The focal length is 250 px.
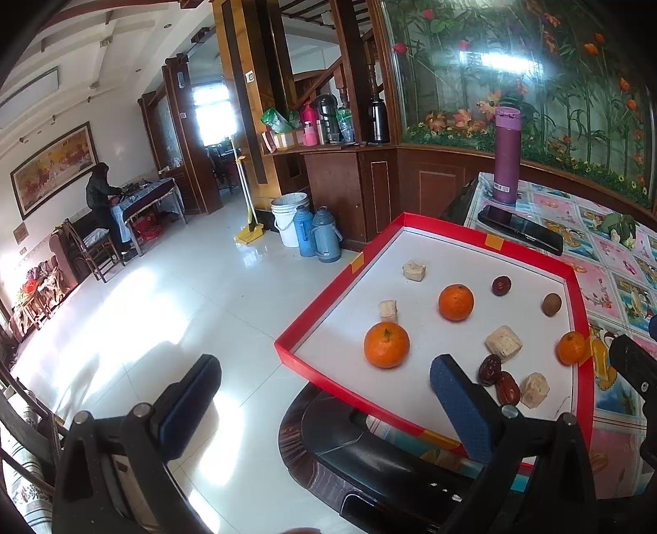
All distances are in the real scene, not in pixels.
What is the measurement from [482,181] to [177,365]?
1598 mm

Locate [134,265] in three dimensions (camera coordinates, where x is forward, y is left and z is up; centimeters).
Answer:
(244.9, 234.4, 22.0)

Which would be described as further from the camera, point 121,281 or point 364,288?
point 121,281

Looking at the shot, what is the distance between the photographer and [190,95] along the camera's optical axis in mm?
2392

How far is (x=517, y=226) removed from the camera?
0.333 metres

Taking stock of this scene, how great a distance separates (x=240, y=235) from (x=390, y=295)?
7.446 ft

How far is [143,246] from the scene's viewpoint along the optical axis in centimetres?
287.2

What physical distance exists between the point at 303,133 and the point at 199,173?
85.40 inches

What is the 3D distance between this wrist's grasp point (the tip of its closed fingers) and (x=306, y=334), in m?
0.090

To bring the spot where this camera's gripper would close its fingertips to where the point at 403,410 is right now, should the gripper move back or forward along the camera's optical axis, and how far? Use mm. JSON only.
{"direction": "forward", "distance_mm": 28}

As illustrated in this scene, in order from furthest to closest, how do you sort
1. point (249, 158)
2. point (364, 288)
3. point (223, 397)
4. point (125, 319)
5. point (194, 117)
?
point (194, 117)
point (249, 158)
point (125, 319)
point (223, 397)
point (364, 288)

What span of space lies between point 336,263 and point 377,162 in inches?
28.77

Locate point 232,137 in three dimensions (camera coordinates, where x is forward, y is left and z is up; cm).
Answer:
(194.7, 86.0, 135.0)

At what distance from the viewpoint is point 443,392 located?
90 millimetres

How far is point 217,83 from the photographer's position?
3.199 m

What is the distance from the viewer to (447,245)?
12.28 inches

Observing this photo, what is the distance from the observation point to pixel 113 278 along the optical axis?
89.83 inches

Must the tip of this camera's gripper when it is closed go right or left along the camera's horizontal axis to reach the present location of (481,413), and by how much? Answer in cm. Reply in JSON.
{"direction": "right", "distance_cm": 5.1}

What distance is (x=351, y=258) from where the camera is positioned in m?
1.740

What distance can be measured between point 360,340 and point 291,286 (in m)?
1.414

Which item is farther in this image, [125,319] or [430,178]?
[125,319]

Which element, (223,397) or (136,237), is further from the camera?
(136,237)

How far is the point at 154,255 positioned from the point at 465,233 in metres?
3.173

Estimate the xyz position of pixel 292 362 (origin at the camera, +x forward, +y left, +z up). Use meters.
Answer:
(0.182, 0.025, -0.060)

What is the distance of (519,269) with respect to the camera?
0.258 meters

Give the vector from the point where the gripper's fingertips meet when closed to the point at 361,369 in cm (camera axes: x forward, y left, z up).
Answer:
(6.0, -2.9, -3.4)

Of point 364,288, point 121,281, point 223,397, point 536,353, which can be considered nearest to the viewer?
point 536,353
